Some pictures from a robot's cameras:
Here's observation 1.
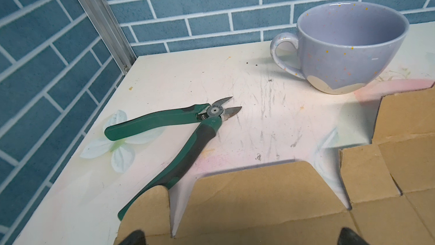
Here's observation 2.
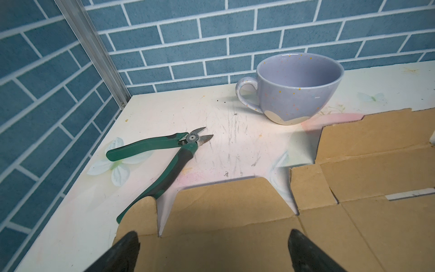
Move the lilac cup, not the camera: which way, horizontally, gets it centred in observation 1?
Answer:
Left.
